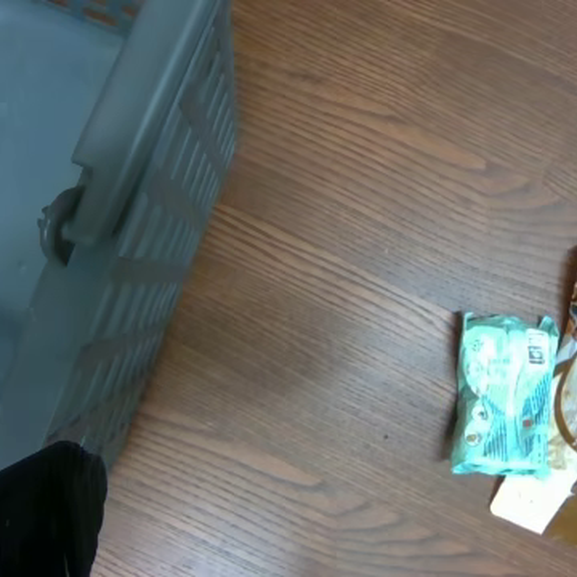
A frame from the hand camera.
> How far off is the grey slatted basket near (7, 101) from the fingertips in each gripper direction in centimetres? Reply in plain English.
Looks like 25.2 centimetres left, 2.8 centimetres up and 34.3 centimetres forward.
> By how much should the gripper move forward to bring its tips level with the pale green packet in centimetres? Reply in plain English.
Estimated 25.7 centimetres.
